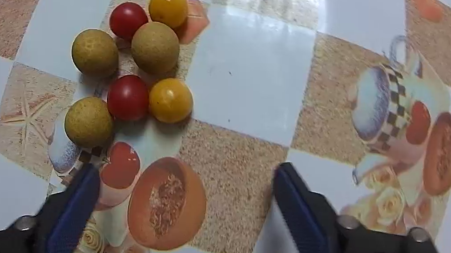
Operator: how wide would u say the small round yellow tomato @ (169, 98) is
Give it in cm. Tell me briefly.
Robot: The small round yellow tomato @ (169, 98) measures 2.1 cm across.
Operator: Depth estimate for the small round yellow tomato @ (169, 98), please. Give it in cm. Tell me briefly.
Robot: In this image, the depth of the small round yellow tomato @ (169, 98) is roughly 12.8 cm.
